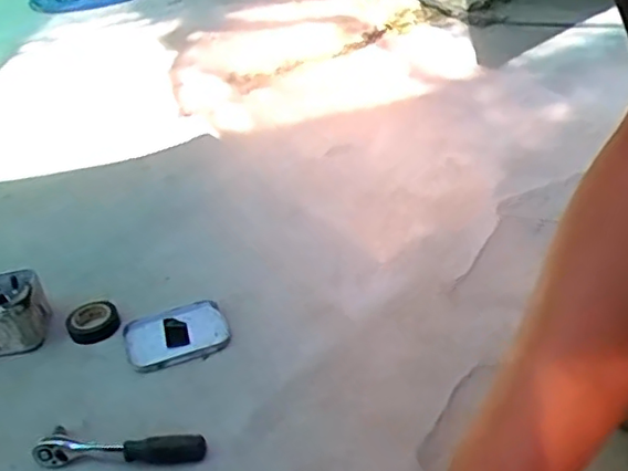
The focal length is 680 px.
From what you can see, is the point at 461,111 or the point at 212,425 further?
the point at 461,111

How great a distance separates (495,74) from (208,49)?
21.46 inches

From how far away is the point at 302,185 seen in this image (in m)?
0.950

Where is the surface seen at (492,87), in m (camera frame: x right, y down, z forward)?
(0.304, -0.252, 1.182)

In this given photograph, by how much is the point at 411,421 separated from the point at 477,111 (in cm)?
64.7

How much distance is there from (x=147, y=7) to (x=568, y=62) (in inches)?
36.76

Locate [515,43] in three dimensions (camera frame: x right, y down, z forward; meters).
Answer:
(0.397, -0.379, 1.369)

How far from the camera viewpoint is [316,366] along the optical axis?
0.678m

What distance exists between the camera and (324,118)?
1.159 m

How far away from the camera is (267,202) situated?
92.0 centimetres

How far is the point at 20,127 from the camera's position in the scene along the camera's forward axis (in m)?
1.250

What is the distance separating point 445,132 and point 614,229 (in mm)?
731

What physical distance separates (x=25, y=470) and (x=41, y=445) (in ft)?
0.090

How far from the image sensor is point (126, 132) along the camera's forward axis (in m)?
1.264

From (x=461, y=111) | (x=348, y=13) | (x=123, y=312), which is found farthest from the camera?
(x=348, y=13)

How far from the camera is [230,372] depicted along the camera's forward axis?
26.12 inches

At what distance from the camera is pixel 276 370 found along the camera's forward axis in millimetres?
668

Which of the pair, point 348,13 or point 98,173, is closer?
point 98,173

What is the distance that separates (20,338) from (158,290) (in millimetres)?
162

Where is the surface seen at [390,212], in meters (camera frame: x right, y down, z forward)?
(0.099, -0.029, 0.887)

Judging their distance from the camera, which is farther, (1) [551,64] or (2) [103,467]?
(1) [551,64]

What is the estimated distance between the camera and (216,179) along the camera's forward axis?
3.299 ft

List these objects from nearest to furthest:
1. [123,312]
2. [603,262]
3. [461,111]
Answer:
[603,262] < [123,312] < [461,111]
